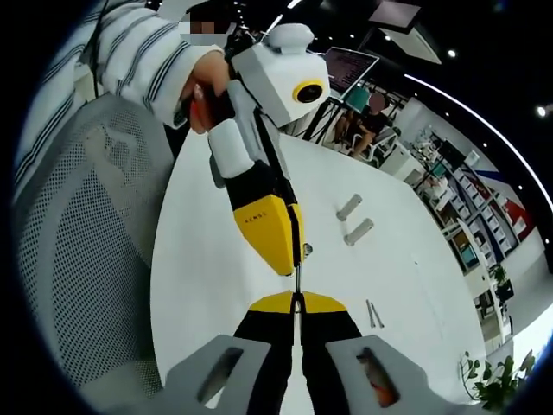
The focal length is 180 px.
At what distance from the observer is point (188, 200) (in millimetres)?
250

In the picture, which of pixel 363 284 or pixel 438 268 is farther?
pixel 438 268

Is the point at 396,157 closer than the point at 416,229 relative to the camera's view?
No

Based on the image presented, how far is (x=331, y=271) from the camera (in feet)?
0.91

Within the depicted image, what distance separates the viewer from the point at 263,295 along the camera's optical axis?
21.0 centimetres

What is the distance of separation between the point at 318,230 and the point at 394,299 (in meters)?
0.22

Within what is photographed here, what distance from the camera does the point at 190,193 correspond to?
260 millimetres

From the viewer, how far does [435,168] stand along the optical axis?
266.7 centimetres

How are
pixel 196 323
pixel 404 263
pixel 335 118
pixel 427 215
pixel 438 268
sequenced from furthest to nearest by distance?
pixel 335 118
pixel 427 215
pixel 438 268
pixel 404 263
pixel 196 323

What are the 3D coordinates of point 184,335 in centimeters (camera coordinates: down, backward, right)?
(13.0, -13.5, -10.8)

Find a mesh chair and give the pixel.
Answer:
(96, 225)

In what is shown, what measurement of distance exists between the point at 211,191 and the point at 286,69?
0.23m

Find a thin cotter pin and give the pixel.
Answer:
(297, 278)

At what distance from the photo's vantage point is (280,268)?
108 millimetres

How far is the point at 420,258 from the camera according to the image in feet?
1.46

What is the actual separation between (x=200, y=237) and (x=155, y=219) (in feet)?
0.28

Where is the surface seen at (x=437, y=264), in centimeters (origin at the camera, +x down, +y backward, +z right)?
(19.8, -48.6, 54.8)

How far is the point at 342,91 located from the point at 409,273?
625mm

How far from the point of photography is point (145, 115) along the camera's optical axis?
17.8cm
